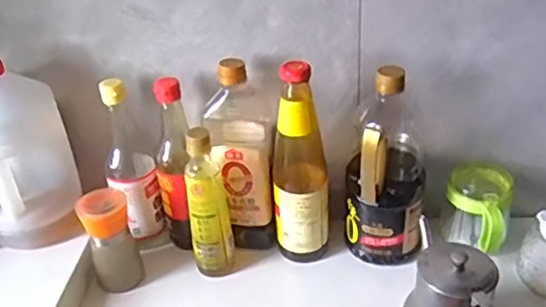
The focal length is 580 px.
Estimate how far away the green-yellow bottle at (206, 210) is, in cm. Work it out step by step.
Edge pixels: (197, 126), (218, 276)
True size: about 19.3 cm
Apparent size = sqrt((218 - 197)^2 + (276 - 126)^2) = 151 px
Distance = focal length * true size / apparent size = 580 * 19.3 / 151 = 74.1 cm
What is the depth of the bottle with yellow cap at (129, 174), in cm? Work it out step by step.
Edge pixels: (112, 78), (146, 250)
True size: about 23.9 cm
Apparent size = sqrt((146 - 112)^2 + (250 - 78)^2) = 175 px
Distance = focal length * true size / apparent size = 580 * 23.9 / 175 = 79.2 cm
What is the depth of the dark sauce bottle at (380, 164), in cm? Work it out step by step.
Edge pixels: (389, 64), (384, 265)
True size: about 25.8 cm
Apparent size = sqrt((389 - 384)^2 + (265 - 64)^2) = 201 px
Distance = focal length * true size / apparent size = 580 * 25.8 / 201 = 74.4 cm
